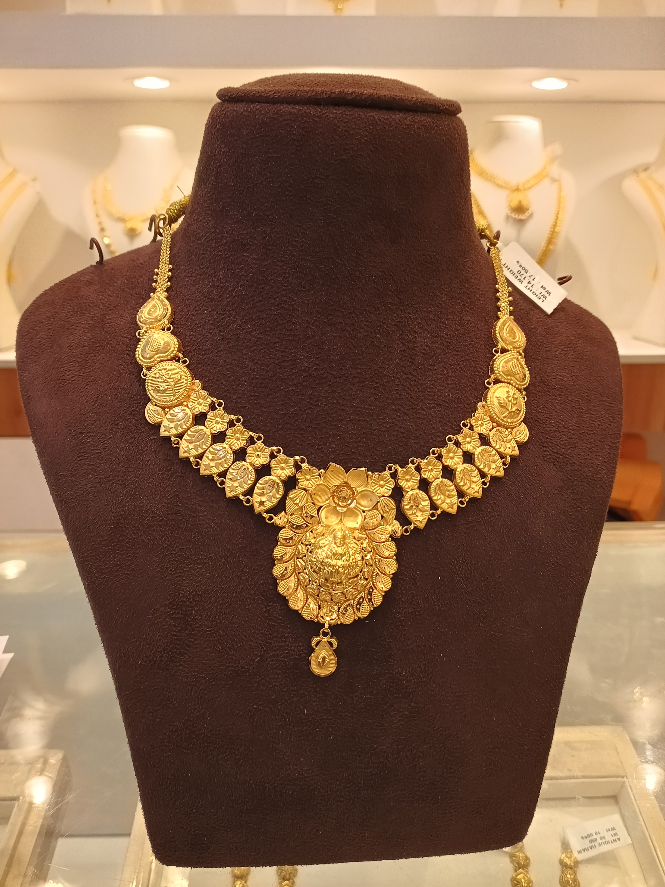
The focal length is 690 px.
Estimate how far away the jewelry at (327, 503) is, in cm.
29.0
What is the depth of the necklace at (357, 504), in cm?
29.0
